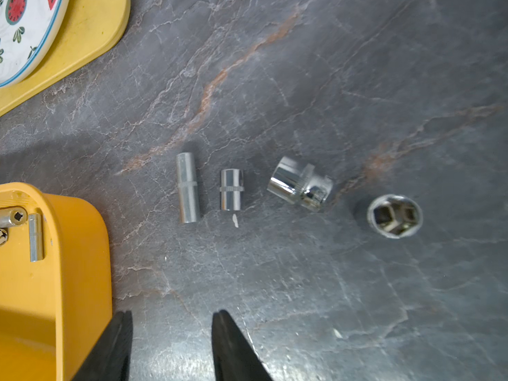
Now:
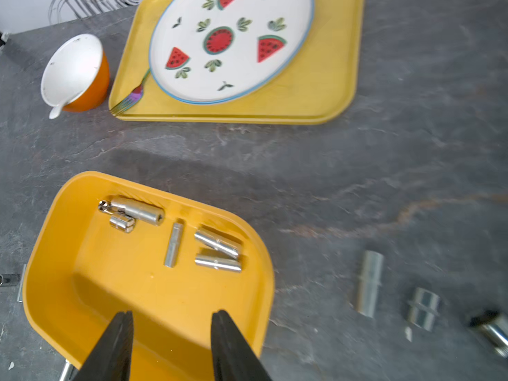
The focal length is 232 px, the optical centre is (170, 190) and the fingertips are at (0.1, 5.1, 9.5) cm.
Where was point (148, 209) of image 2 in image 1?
[4, 213]
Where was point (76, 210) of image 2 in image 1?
out of view
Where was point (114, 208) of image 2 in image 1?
out of view
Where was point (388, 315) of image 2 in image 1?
[216, 211]
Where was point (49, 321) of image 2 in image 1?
out of view
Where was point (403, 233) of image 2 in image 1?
[208, 120]
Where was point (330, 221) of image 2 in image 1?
[151, 142]
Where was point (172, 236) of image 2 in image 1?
[30, 229]
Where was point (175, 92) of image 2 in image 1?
out of view
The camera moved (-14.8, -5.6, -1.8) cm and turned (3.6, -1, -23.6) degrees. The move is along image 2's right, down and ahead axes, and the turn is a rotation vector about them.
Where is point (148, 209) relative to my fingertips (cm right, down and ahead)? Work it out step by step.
Match in image 1: (4, 213)
Lens distortion: small
With the camera's turn undone = (4, 213) rotated by (-3.6, 1, 23.6) degrees = (12, 160)
Parallax in x = 12 - 148 = -136 px
Pixels from centre = 12 - 170 = -158 px
Depth = (focal length * move right - pixels from centre * move ahead) / parallax = (232 * (-14.8) - (-158) * (-1.8)) / (-136) = (-3433.6 - 284.4) / (-136) = -3718 / (-136) = 27.3 cm
Right of the camera = (x - centre x) * depth / focal length = (148 - 170) * 27.3 / 232 = -2.6 cm
Down from the camera = (y - centre y) * depth / focal length = (209 - 190) * 27.3 / 232 = 2.2 cm
From the fingertips = (right, down, depth) - fingertips = (-2.6, 2.2, 27.3) - (0.1, 5.1, 9.5) = (-2.7, -2.9, 17.8) cm
If I closed now, would that point be between the fingertips? no
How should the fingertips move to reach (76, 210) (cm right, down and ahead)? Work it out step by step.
Match in image 1: out of view, so can't triangulate
Estimated depth ~ 29.5 cm
Right of the camera ~ -12.0 cm
Down from the camera ~ 2.3 cm
From the fingertips = (right, down, depth) - fingertips = (-12.0, 2.3, 29.5) - (0.1, 5.1, 9.5) = (-12.1, -2.8, 20.0) cm
If I closed now, would that point be between the fingertips? no
